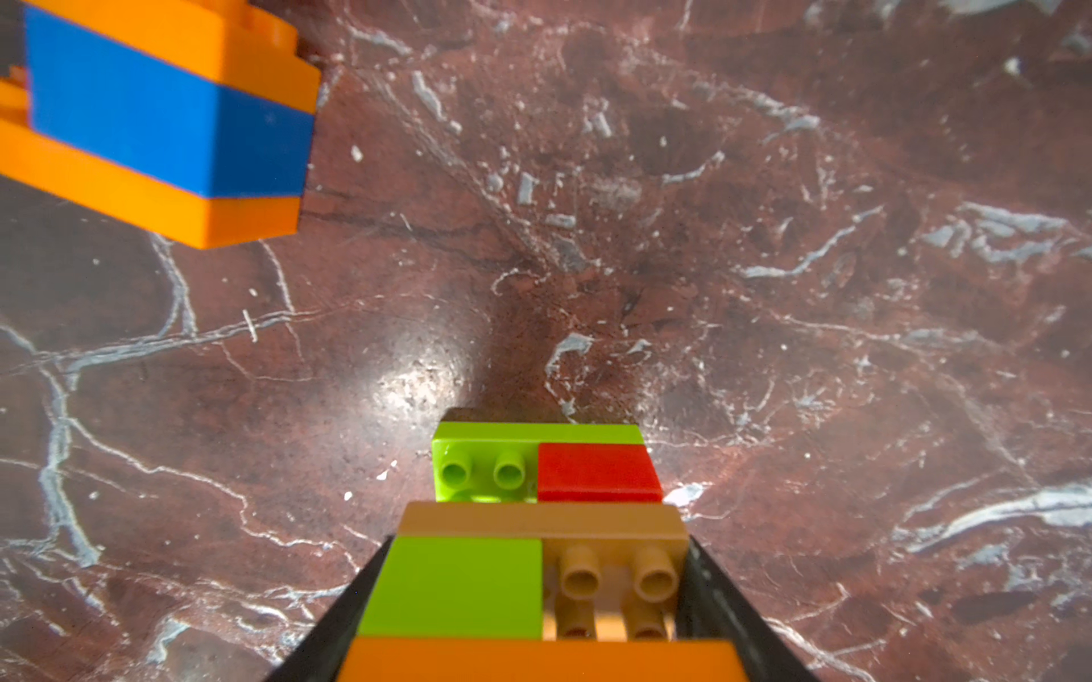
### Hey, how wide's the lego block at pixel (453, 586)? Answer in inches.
0.7 inches

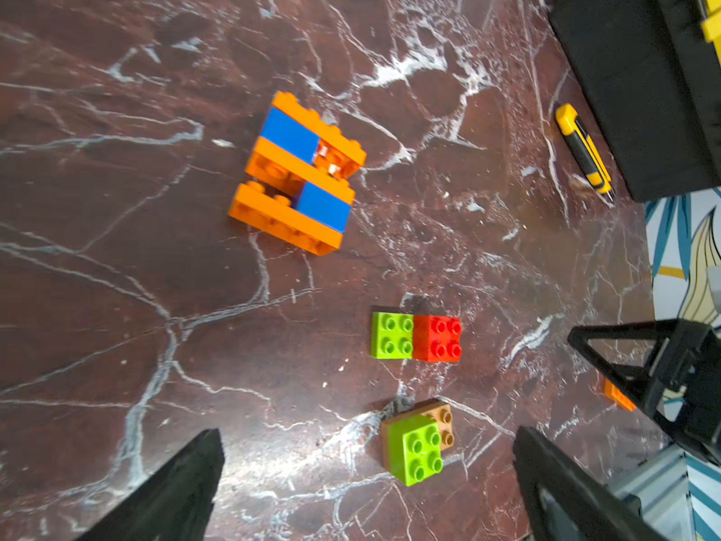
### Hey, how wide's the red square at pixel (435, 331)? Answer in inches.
1.4 inches

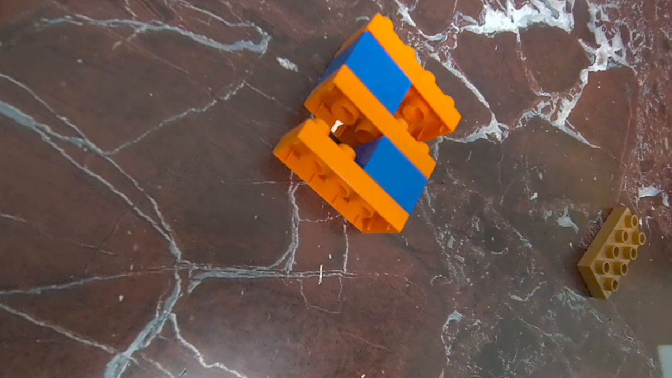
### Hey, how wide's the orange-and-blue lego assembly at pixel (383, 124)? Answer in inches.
2.6 inches

